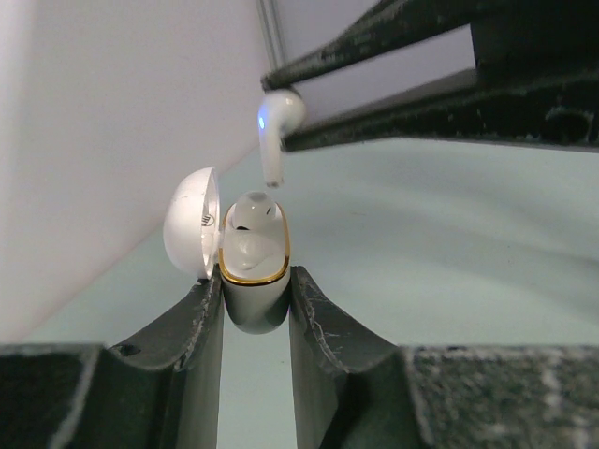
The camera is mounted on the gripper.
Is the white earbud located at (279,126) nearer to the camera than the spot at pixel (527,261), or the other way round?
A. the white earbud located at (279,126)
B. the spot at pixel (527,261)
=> A.
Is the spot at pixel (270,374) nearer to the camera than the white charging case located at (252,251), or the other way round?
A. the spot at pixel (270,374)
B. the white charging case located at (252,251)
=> B.
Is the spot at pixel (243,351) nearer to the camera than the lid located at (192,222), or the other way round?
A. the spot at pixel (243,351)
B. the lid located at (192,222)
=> B.
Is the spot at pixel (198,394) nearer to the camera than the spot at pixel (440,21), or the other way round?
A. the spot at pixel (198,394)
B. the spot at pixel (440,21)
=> A.
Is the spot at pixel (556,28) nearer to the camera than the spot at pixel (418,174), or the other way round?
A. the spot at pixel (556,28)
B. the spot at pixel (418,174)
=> A.
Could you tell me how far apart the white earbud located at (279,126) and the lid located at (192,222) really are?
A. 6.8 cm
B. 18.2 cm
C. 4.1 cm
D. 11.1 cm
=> C.
